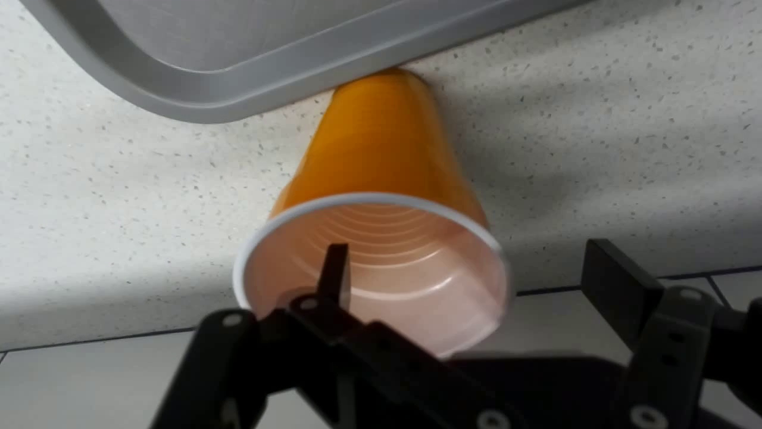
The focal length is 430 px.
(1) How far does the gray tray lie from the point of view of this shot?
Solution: 21 centimeters
